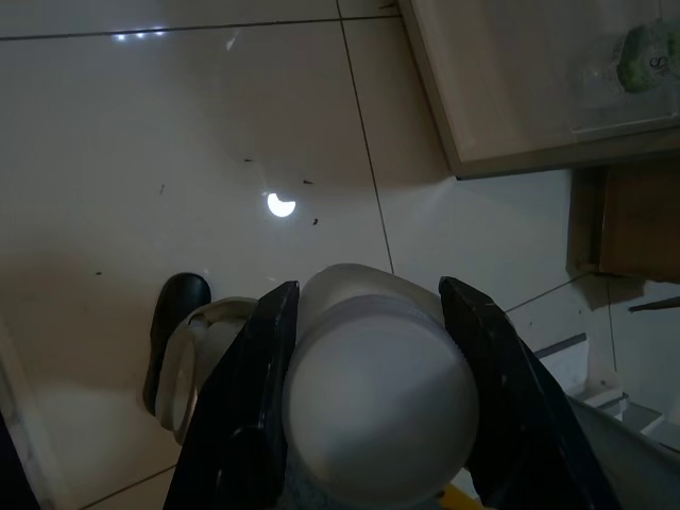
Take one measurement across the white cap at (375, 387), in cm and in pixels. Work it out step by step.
Physical size: about 3.4 cm
Endpoints: (287, 374), (478, 404)
Apparent size = sqrt((478 - 287)^2 + (404 - 374)^2) = 193 px
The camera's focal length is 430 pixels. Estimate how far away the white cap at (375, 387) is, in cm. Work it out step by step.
Depth = focal length * physical size / apparent size = 430 * 3.4 / 193 = 7.6 cm
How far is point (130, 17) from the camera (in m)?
0.556
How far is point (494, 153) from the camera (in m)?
0.662
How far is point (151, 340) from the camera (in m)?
0.591
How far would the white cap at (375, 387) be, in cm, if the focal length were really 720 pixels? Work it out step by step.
Depth = focal length * physical size / apparent size = 720 * 3.4 / 193 = 12.7 cm
